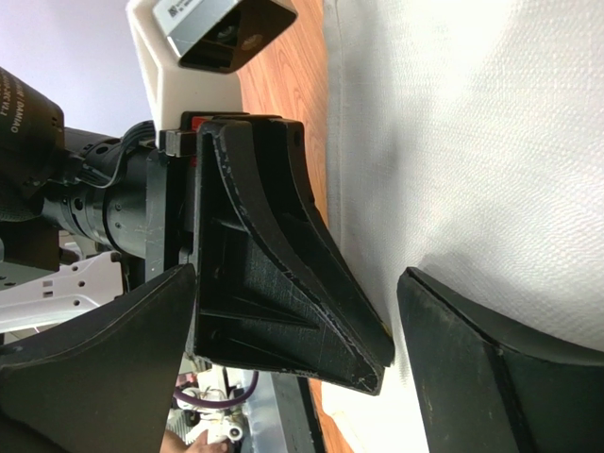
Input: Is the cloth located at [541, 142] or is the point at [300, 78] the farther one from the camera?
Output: point at [300, 78]
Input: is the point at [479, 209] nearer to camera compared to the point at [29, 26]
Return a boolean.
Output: True
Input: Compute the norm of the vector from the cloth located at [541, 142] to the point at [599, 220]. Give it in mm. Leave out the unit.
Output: 23
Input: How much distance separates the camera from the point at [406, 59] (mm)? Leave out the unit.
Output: 143
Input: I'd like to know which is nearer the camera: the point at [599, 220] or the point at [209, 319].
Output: point at [599, 220]
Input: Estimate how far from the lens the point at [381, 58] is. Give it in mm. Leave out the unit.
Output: 158
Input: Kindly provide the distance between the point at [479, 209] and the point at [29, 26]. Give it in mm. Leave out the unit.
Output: 579
